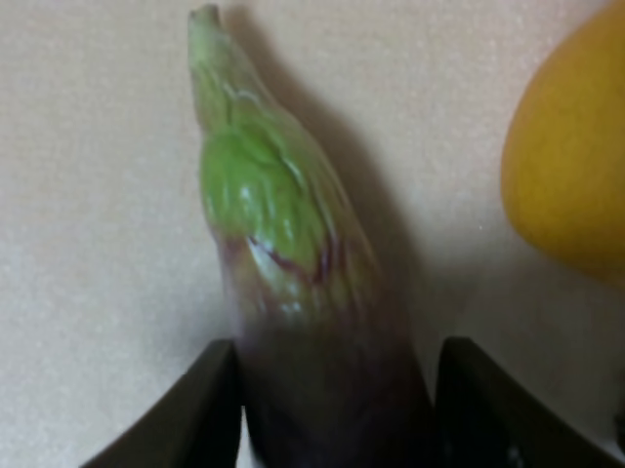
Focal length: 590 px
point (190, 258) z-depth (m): 0.118
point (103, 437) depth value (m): 0.128
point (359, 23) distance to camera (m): 0.111
